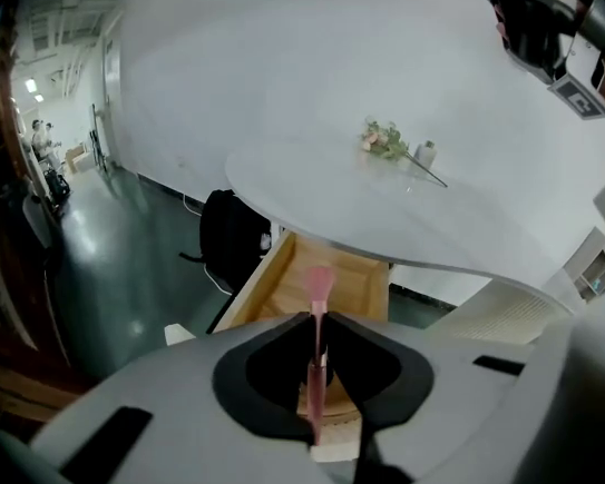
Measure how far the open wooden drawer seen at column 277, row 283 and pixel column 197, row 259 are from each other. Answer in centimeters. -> Close to 89.9 centimeters.
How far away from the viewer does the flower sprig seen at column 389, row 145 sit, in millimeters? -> That's 417 millimeters.
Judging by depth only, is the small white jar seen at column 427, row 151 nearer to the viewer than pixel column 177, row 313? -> Yes
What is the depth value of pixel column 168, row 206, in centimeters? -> About 131.9 centimeters from the camera.
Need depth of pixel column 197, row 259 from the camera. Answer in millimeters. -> The camera is 1016 millimeters from pixel column 197, row 259.
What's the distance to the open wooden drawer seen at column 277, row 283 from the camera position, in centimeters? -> Looks like 37.4 centimeters.
